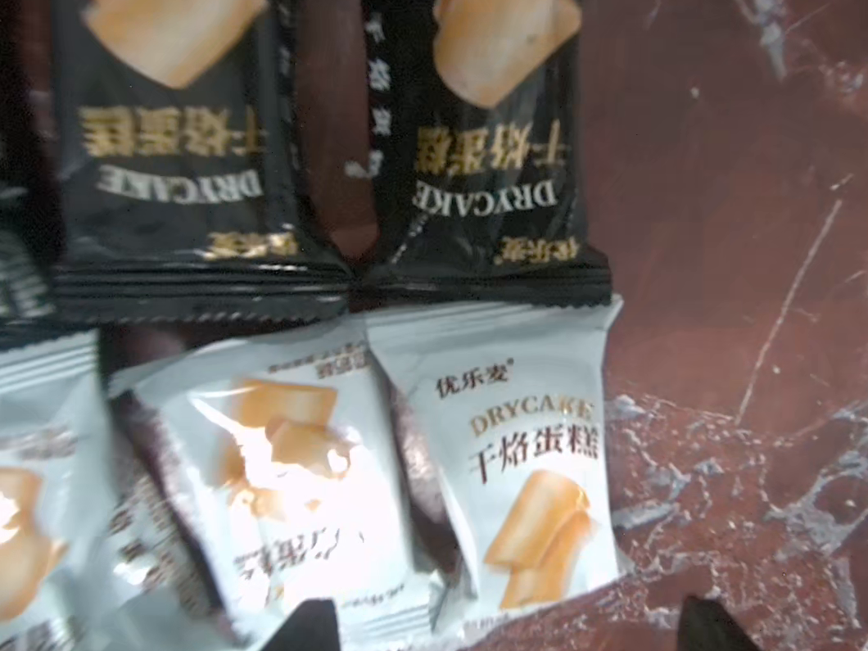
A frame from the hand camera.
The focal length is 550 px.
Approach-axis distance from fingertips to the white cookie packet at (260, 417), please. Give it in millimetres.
29

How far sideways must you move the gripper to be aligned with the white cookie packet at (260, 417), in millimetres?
51 to the left

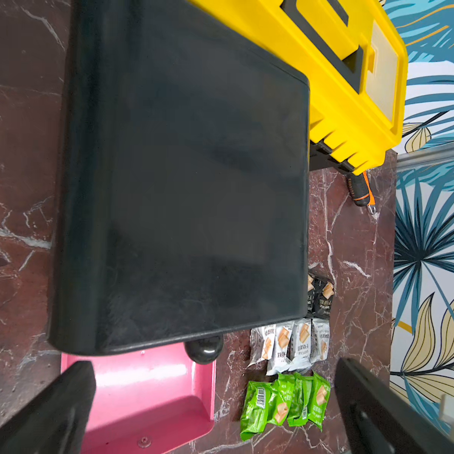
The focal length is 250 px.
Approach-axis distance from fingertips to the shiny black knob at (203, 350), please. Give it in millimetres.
63

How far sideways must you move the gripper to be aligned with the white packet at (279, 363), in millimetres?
108 to the right

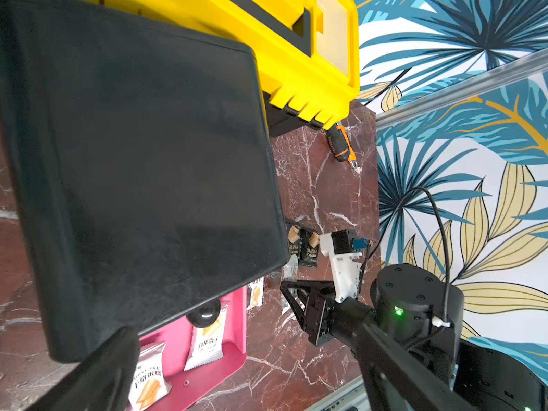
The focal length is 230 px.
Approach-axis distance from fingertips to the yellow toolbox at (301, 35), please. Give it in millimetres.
264

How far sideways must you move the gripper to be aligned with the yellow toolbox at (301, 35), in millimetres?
65 to the right

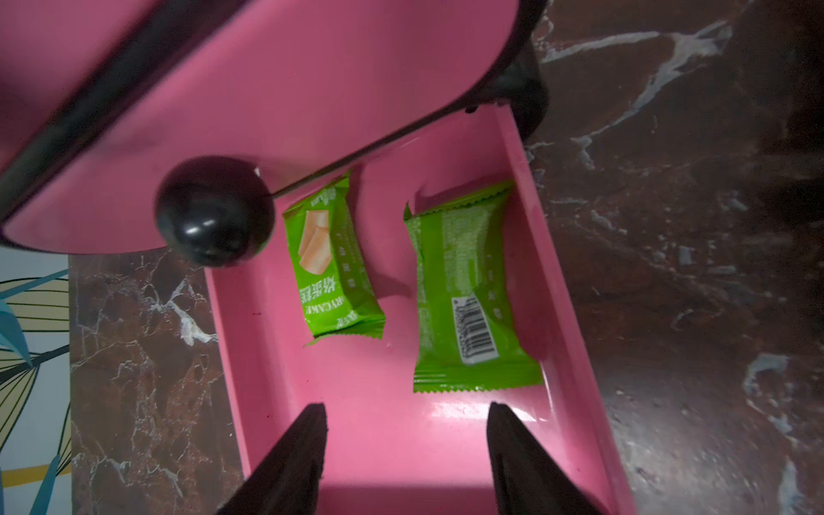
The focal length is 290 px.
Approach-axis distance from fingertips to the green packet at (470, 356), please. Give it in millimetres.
24

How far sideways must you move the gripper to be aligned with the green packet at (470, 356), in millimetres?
26 to the right

